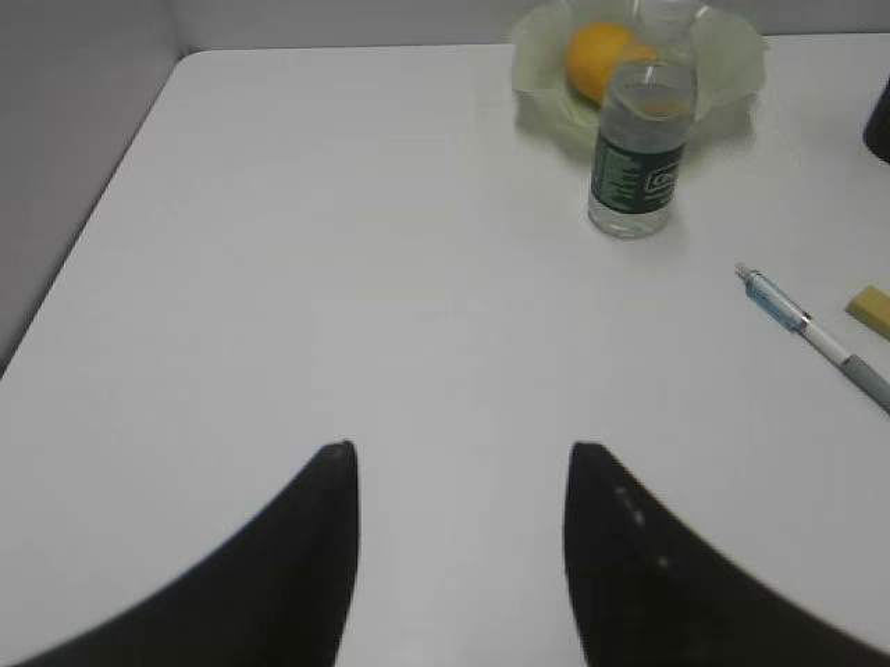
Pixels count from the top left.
Input: Do I correct left or right to get aligned with the blue-and-grey click pen?
Output: right
Input: Do I correct left or right to get aligned with the bottle at (x=647, y=117)?
Output: right
Input: Do I correct left or right to get aligned with the small yellow eraser block?
Output: right
